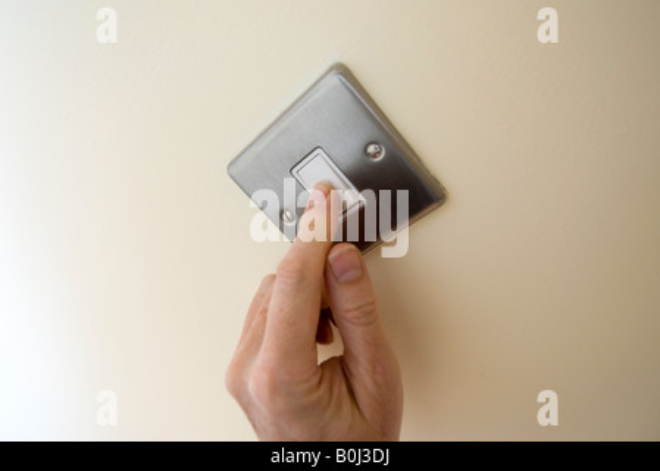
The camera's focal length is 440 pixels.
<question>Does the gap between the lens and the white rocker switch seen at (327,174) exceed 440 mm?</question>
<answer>no</answer>
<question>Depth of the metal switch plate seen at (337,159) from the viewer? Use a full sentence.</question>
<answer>From the look of it, the metal switch plate seen at (337,159) is 231 mm from the camera.</answer>
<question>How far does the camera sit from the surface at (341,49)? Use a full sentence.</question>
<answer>Relative to the camera, the surface at (341,49) sits at a depth of 220 mm.</answer>
